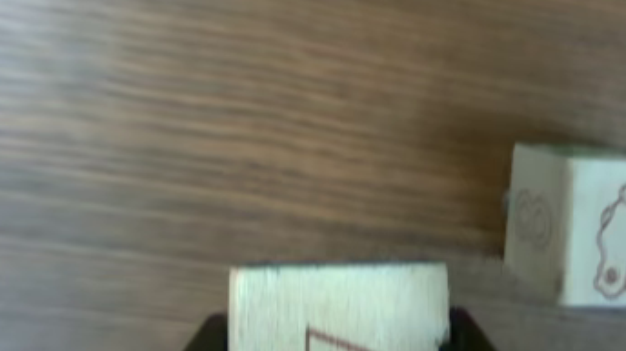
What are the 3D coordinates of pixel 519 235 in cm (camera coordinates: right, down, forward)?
(4.9, 1.4, 13.9)

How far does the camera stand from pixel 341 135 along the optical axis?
5.53 inches

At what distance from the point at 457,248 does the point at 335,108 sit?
46mm

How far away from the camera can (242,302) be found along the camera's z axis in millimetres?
80

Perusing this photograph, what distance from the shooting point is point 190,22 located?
0.443 ft

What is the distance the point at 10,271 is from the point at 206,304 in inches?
1.80

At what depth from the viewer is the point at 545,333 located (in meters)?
0.151

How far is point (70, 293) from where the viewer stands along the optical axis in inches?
5.63

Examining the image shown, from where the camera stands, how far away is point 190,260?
0.143 meters

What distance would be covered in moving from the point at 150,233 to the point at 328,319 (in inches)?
2.90

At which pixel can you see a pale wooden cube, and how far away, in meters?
(341, 328), 0.080 meters

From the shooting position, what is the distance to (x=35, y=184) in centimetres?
13.9

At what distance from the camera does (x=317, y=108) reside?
0.139 meters

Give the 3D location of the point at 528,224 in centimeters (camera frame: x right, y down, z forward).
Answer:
(4.9, 1.1, 13.3)

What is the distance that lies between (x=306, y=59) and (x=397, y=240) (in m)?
0.049
